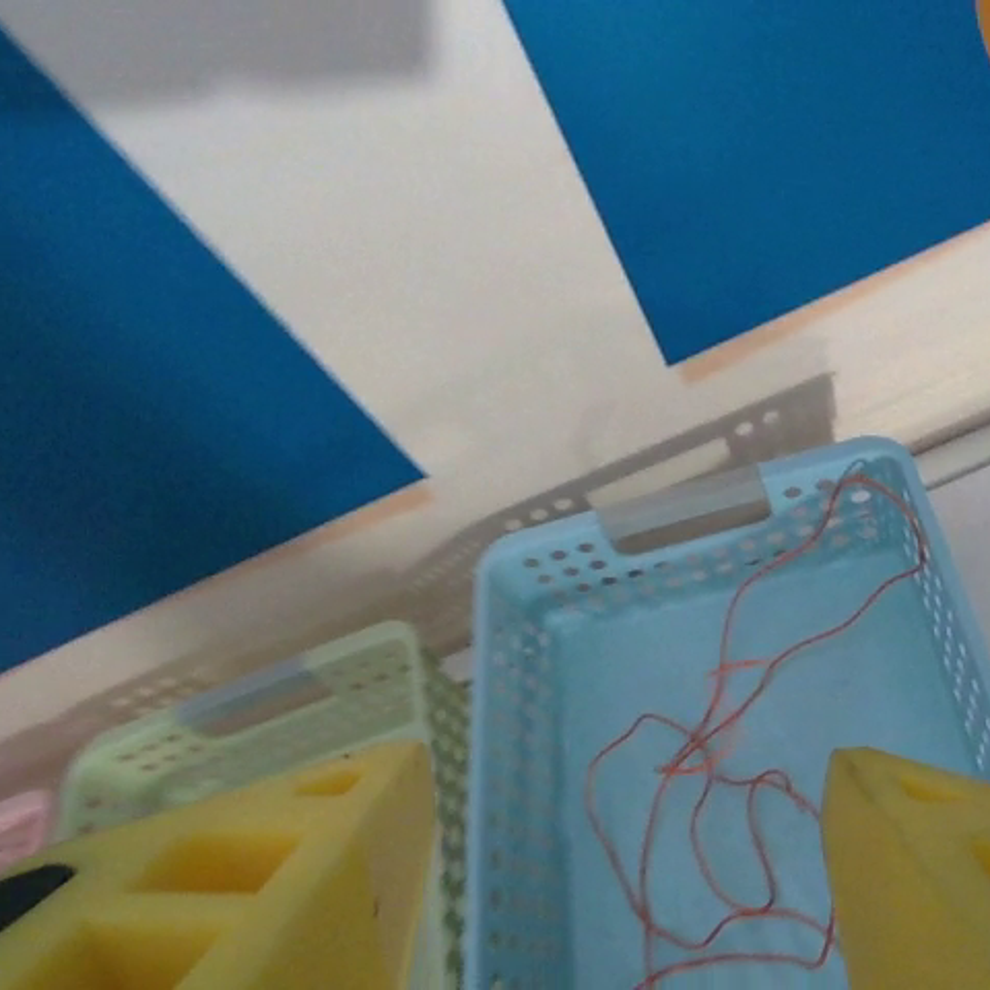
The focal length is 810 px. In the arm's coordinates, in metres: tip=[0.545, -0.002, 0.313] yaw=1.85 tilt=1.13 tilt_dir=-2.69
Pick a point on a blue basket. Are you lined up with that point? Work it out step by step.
Blue basket: at (595, 628)
Spot straight below the gripper: below the image
Offset right in the image ~ -0.121 m
Offset up in the image ~ 0.175 m
Image right, in the arm's axes = (cos(yaw), sin(yaw)) = (cos(1.85), sin(1.85)) = (-0.276, 0.961)
Image up, in the arm's axes = (-sin(yaw), cos(yaw)) = (-0.961, -0.276)
Move = offset right * image right + offset up * image up = -0.121 * (-0.276, 0.961) + 0.175 * (-0.961, -0.276) = (-0.135, -0.165) m
New position = tip + move = (0.545, -0.002) + (-0.135, -0.165) = (0.410, -0.167) m
Length of the move = sqrt((-0.135)**2 + (-0.165)**2) = 0.213 m
Lined up (within 0.02 m)? 0.213 >= 0.02, so no
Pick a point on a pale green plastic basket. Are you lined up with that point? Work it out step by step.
Pale green plastic basket: at (366, 689)
Spot straight below the gripper: below the image
Offset right in the image ~ -0.233 m
Offset up in the image ~ 0.138 m
Image right, in the arm's axes = (cos(yaw), sin(yaw)) = (cos(1.85), sin(1.85)) = (-0.276, 0.961)
Image up, in the arm's axes = (-sin(yaw), cos(yaw)) = (-0.961, -0.276)
Move = offset right * image right + offset up * image up = -0.233 * (-0.276, 0.961) + 0.138 * (-0.961, -0.276) = (-0.068, -0.262) m
New position = tip + move = (0.545, -0.002) + (-0.068, -0.262) = (0.477, -0.264) m
Length of the move = sqrt((-0.068)**2 + (-0.262)**2) = 0.271 m
Lined up (within 0.02 m)? 0.271 >= 0.02, so no
